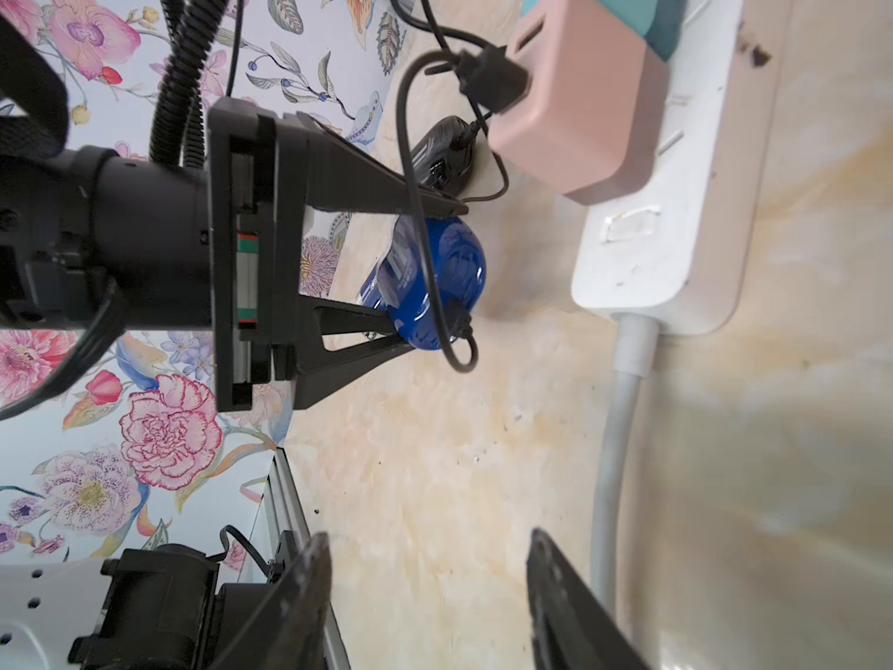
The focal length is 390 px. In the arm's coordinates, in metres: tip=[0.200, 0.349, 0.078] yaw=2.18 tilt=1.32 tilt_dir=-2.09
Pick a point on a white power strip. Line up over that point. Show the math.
White power strip: pixel (662, 250)
Going straight down, the gripper lands at: (603, 575)
Error right in the image ≈ 0.058 m
Error up in the image ≈ 0.071 m
Image right, in the arm's axes = (cos(yaw), sin(yaw)) = (cos(2.18), sin(2.18)) = (-0.572, 0.820)
Image up, in the arm's axes = (-sin(yaw), cos(yaw)) = (-0.820, -0.572)
Move = error right × image right + error up × image up = 0.058 × (-0.572, 0.820) + 0.071 × (-0.820, -0.572) = (-0.091, 0.007) m
Target = tip + move = (0.200, 0.349) + (-0.091, 0.007) = (0.109, 0.356) m
Distance to move = √((-0.091)² + 0.007²) = 0.091 m
Lined up to begin with (within 0.02 m)? 0.091 ≥ 0.02, so no
